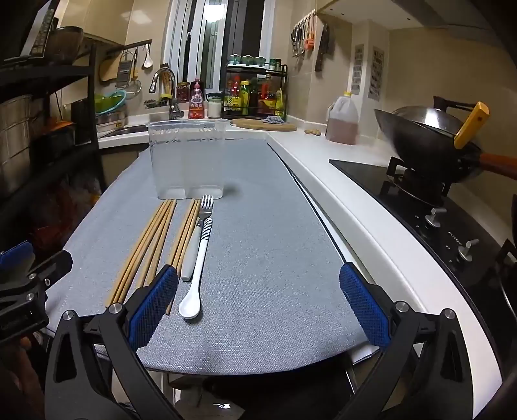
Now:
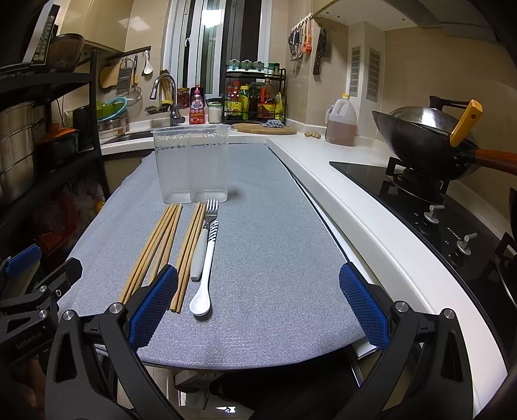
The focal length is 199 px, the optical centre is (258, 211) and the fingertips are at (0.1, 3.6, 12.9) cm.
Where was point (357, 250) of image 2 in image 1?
[355, 253]
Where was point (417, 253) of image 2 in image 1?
[417, 257]
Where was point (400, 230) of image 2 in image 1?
[400, 232]
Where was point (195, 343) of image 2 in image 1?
[184, 347]
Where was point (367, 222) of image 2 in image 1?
[366, 223]
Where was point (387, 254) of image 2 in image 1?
[386, 257]
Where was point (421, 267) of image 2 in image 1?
[420, 272]
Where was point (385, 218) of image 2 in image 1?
[384, 219]
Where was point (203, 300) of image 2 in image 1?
[193, 302]
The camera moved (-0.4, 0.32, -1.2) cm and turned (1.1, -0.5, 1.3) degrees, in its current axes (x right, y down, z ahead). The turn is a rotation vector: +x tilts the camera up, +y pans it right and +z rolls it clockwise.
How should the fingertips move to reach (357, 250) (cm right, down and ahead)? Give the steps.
In image 1: (355, 253)
Lens distortion: too large to triangulate
Depth by eye ≈ 26.5 cm
Right of the camera ≈ 14.8 cm
Down from the camera ≈ 5.8 cm
Offset = (right, down, depth) - fingertips = (14.8, 5.8, 26.5) - (0.1, 3.6, 12.9) = (14.7, 2.2, 13.6) cm
Between the fingers? no
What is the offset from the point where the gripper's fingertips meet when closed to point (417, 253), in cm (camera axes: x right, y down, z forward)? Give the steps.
In image 1: (417, 257)
Lens distortion: too large to triangulate
Depth by eye ≈ 20.4 cm
Right of the camera ≈ 22.1 cm
Down from the camera ≈ 5.7 cm
Offset = (right, down, depth) - fingertips = (22.1, 5.7, 20.4) - (0.1, 3.6, 12.9) = (22.0, 2.1, 7.5) cm
Between the fingers? no
